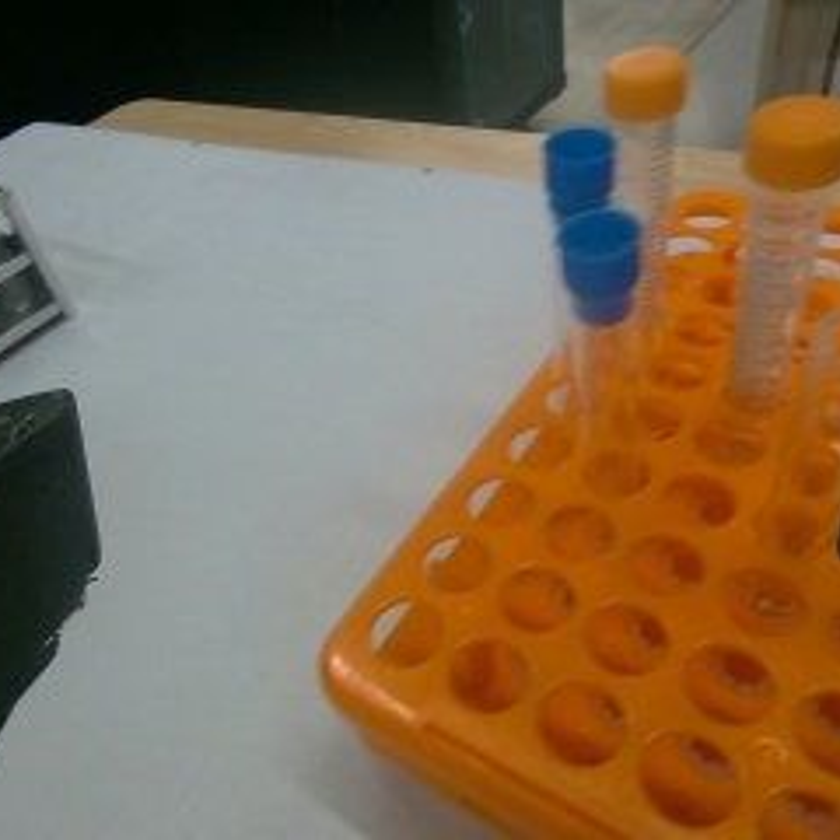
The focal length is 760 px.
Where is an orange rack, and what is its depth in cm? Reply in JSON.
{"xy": [638, 677], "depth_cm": 16.3}
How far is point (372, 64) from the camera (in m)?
1.519
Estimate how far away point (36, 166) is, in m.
0.570
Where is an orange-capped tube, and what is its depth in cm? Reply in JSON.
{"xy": [803, 131], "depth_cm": 15.5}
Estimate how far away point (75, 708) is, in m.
0.234
